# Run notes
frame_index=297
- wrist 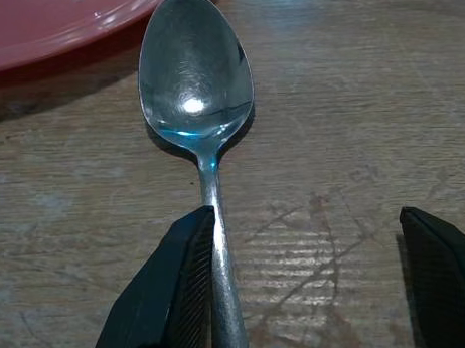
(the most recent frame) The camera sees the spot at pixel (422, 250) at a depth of 0.09 m.
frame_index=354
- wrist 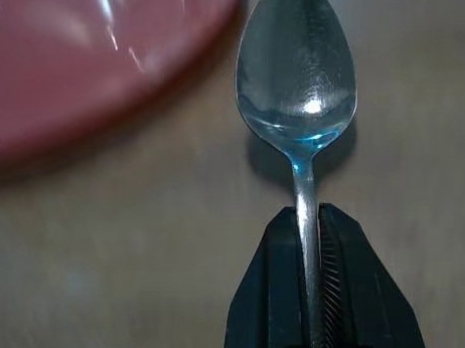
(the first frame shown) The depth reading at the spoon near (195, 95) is 0.13 m.
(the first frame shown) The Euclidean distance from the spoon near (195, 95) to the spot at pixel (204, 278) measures 0.06 m.
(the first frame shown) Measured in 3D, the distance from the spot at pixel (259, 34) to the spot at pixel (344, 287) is 0.11 m.
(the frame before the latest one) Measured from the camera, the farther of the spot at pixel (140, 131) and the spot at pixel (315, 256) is the spot at pixel (140, 131).
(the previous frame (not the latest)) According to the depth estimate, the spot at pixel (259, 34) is 0.16 m from the camera.
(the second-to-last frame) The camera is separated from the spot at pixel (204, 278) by 0.09 m.
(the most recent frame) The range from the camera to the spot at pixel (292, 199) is 0.12 m.
